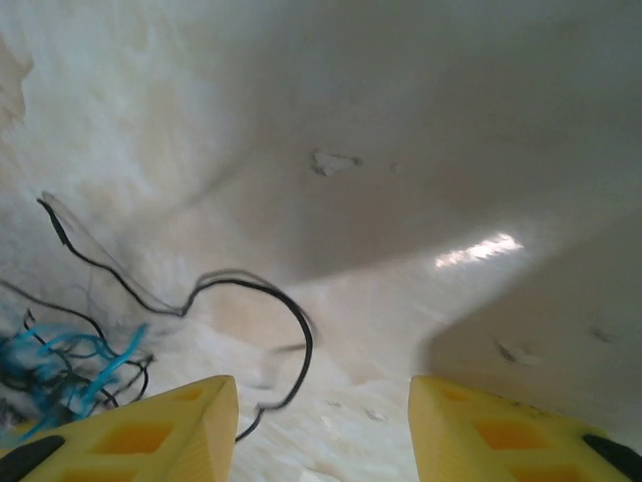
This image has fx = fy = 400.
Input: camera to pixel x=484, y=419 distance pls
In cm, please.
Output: Approximately 7.1 cm.
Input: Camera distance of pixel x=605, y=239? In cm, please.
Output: Approximately 5.9 cm.
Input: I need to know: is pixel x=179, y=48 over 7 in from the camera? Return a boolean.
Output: False
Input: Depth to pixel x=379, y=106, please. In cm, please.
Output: Approximately 6.8 cm.
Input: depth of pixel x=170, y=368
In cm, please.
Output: Approximately 20.0 cm.
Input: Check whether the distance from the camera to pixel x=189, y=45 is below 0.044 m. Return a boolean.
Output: False
